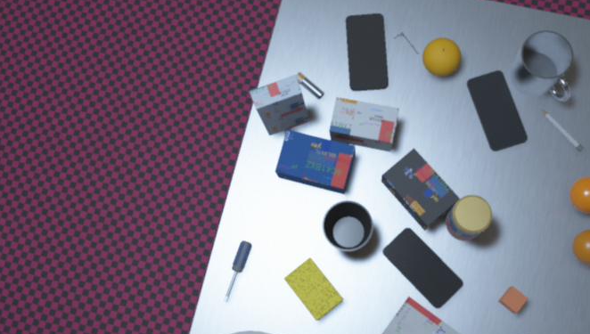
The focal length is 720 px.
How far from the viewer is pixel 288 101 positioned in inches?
49.31

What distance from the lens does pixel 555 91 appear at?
1.345m

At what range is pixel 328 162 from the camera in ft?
4.334

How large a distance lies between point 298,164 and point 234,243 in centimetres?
19.7

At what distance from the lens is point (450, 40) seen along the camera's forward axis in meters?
1.356

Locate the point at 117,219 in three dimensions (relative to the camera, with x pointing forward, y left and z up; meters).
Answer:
(2.352, 0.577, -0.171)

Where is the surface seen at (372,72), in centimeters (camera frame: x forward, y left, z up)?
(140.7, -15.0, 18.4)

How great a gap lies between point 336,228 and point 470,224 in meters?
0.258

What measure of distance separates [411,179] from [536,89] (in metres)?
0.294

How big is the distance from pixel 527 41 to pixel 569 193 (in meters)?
0.286

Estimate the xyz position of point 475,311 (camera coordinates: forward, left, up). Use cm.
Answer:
(130.2, -32.6, -26.1)

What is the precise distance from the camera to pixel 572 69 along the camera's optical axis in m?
1.379

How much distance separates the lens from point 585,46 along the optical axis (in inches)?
54.58

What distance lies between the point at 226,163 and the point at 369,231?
3.761 ft

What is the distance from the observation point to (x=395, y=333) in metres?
1.296

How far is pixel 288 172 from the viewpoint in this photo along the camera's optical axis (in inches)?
52.13

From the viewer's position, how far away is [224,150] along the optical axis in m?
2.367
